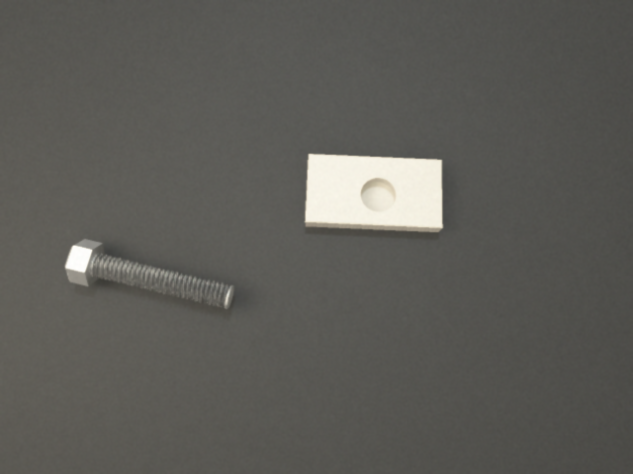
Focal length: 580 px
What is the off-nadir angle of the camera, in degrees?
13 degrees

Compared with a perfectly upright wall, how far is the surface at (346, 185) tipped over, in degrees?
90 degrees

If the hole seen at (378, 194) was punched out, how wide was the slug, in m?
0.018 m

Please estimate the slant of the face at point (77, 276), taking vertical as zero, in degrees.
31 degrees

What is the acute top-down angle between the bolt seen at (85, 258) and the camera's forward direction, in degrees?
79 degrees

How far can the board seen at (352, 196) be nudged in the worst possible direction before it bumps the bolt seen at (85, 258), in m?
0.046 m

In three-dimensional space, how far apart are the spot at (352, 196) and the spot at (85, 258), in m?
0.130 m

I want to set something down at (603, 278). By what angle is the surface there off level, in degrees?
0 degrees

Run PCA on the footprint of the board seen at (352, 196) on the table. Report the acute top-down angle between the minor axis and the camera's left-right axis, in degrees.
90 degrees

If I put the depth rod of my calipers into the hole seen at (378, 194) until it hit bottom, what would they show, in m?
0.006 m

